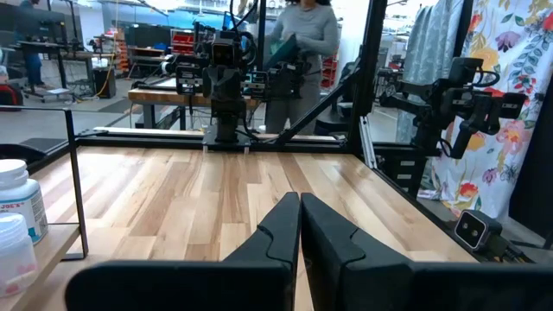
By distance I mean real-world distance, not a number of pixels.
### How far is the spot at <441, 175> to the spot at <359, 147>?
2.62 metres

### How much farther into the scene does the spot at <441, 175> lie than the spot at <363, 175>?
2.27 metres

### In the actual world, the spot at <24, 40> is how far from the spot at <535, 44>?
5.96 metres

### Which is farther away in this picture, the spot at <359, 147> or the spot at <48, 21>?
The spot at <48, 21>

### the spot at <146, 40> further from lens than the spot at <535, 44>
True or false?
True

